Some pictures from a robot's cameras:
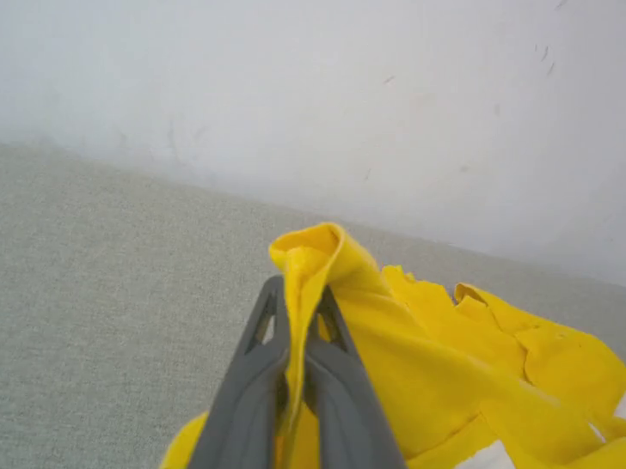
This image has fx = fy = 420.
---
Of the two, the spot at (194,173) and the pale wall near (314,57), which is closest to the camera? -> The pale wall near (314,57)
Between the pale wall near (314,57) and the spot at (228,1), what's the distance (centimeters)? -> 10.7 cm
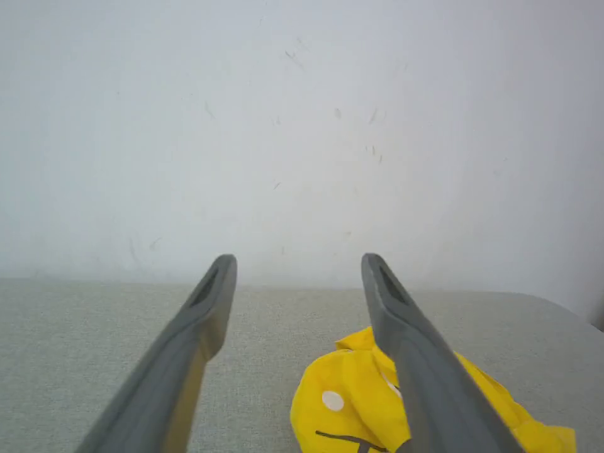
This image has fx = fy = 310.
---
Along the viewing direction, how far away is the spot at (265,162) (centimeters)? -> 51.1 cm
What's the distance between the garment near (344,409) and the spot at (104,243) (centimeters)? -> 48.3 cm
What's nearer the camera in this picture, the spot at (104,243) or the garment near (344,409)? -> The garment near (344,409)
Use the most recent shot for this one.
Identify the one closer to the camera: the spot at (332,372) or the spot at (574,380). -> The spot at (332,372)
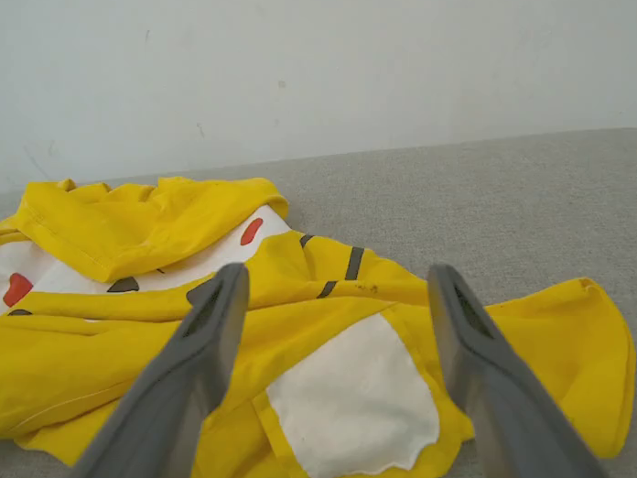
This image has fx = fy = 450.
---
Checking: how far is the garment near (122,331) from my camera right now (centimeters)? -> 21.1 cm
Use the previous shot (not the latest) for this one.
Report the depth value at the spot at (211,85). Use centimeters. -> 45.4 cm
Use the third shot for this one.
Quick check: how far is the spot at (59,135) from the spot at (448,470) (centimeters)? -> 66.2 cm
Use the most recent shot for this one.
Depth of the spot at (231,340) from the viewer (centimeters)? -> 9.2 cm
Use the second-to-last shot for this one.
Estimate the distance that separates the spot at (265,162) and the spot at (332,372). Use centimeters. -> 34.7 cm
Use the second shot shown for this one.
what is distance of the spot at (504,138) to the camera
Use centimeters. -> 55.0 cm
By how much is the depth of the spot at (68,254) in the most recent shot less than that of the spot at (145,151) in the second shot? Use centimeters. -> 18.9 cm
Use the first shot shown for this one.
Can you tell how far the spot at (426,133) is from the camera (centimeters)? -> 53.3 cm
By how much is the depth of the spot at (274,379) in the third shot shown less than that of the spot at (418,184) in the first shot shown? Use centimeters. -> 39.4 cm
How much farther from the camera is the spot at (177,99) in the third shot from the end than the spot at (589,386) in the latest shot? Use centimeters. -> 32.1 cm
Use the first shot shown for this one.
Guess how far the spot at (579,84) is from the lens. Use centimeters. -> 49.2 cm
